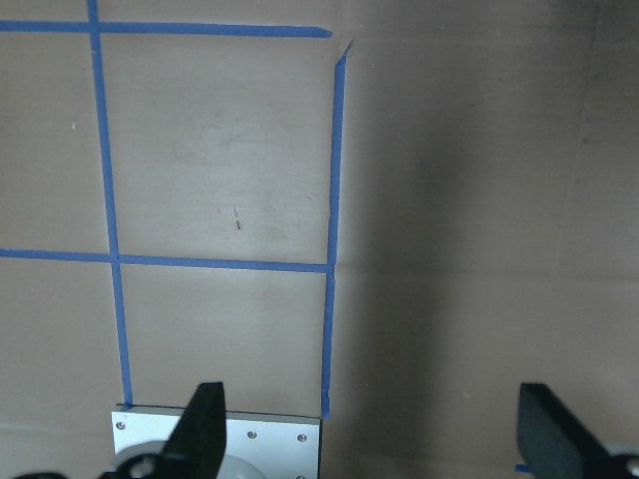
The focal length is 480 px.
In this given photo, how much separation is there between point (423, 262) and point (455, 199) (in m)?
0.07

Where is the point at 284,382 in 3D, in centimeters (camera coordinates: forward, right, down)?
(55.8, -4.1, 16.6)

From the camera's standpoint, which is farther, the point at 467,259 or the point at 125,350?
the point at 125,350

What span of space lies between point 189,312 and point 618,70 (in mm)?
506

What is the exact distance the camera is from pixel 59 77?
1.568ft

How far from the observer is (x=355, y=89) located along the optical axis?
1.541ft

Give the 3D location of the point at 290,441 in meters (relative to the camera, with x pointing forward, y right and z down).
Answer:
(0.569, -0.034, 0.240)

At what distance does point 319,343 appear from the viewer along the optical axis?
0.54 meters

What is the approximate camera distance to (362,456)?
580 mm

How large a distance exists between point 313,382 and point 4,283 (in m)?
0.36

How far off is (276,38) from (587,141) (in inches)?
12.73

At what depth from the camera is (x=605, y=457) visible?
0.11 metres

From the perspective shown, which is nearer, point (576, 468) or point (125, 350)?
point (576, 468)

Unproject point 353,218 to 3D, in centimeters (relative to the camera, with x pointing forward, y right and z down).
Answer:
(50.4, 3.6, -2.2)

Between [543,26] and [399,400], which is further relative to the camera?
[399,400]

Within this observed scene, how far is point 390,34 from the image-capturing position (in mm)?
455

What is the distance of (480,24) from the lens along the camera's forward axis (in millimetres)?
449

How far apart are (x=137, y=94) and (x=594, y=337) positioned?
552 millimetres

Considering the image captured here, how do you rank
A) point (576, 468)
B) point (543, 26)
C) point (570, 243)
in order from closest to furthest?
point (576, 468) < point (543, 26) < point (570, 243)

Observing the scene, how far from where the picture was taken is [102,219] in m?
0.52

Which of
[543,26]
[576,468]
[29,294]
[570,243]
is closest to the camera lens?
[576,468]

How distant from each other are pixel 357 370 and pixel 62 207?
37.0 centimetres

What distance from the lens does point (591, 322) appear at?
20.62 inches
